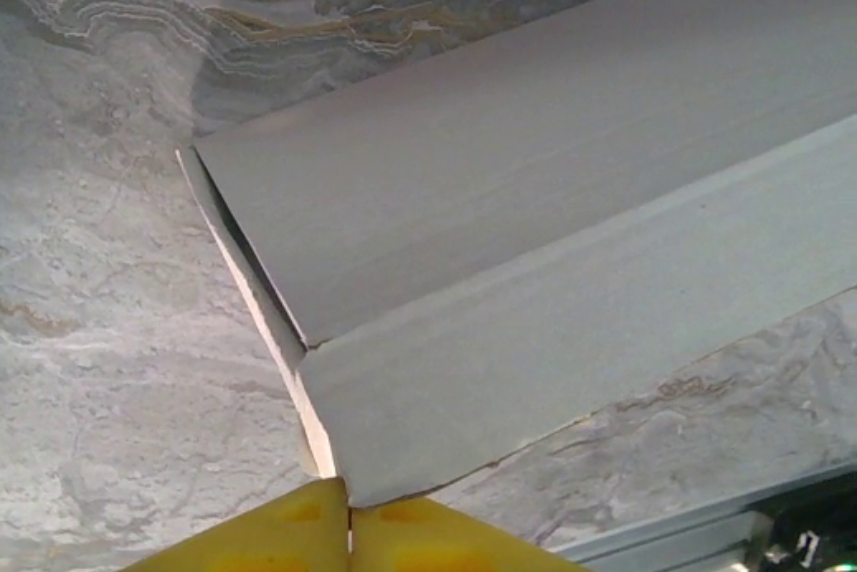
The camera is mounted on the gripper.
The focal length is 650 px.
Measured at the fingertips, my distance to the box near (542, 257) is 49 millimeters.
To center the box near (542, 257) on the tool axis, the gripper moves 30 millimeters to the right and 31 millimeters up.
